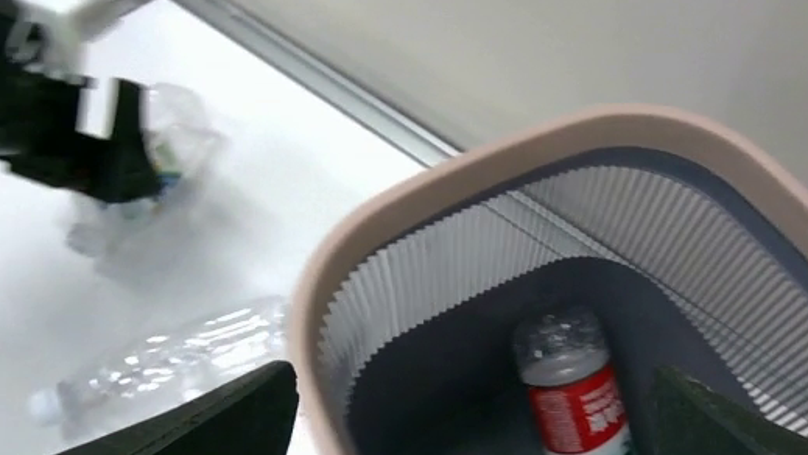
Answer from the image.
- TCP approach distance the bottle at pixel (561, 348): 6.2 inches
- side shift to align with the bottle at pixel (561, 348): right: 2.0 inches
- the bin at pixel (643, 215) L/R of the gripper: right
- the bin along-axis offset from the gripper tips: 7.2 inches
